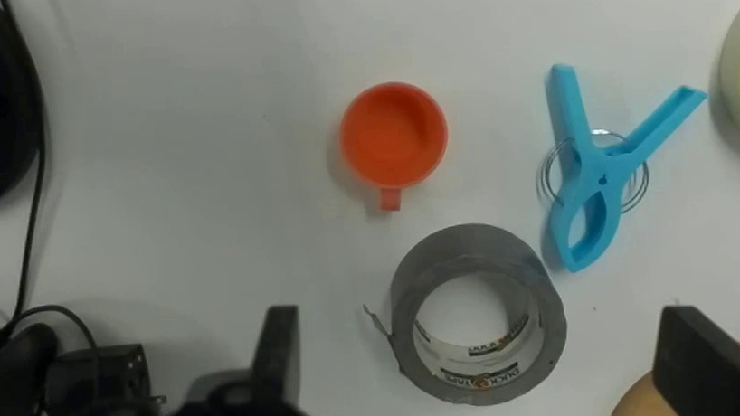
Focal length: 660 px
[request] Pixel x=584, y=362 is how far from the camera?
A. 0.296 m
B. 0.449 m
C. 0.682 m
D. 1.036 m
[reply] B.
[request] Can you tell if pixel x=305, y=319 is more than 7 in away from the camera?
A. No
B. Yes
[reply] B.
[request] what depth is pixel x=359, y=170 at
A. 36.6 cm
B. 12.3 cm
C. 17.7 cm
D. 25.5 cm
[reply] A.
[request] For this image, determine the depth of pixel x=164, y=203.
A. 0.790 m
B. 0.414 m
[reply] B.
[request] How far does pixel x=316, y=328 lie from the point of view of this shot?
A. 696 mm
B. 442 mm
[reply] B.
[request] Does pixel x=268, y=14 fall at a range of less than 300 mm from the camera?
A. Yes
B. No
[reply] B.
